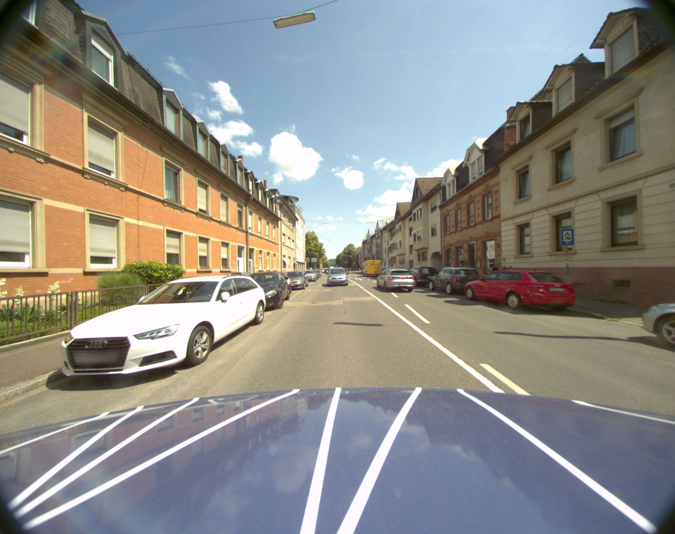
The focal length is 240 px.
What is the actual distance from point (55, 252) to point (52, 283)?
0.91 m

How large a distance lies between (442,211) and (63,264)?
26.1 m

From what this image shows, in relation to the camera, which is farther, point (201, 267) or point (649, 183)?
point (201, 267)

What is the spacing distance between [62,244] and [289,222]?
3044 centimetres

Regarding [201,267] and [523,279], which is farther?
[201,267]

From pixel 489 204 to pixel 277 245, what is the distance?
2200 cm

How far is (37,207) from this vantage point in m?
6.54

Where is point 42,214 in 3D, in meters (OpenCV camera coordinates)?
(-8.35, -1.54, 6.68)

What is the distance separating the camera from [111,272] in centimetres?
861

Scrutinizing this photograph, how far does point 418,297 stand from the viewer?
42.4 ft

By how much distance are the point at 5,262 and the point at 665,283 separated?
19428 millimetres

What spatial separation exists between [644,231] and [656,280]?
5.51 ft

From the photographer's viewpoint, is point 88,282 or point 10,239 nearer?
point 10,239

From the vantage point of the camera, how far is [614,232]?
9.23m

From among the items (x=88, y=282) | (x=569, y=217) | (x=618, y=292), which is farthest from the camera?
(x=569, y=217)

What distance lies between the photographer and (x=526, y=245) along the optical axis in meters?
14.1

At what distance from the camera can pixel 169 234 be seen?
1137cm

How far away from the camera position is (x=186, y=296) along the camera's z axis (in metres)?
4.86

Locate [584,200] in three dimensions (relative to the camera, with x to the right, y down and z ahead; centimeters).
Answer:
(1042, -294, 1005)

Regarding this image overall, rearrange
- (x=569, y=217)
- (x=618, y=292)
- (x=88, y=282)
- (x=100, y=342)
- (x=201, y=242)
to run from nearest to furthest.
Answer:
(x=100, y=342), (x=88, y=282), (x=618, y=292), (x=569, y=217), (x=201, y=242)

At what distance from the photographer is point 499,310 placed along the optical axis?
29.9ft

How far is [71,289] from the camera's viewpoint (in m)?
7.33

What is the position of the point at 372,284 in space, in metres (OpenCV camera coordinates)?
(3.08, 1.41, 21.85)
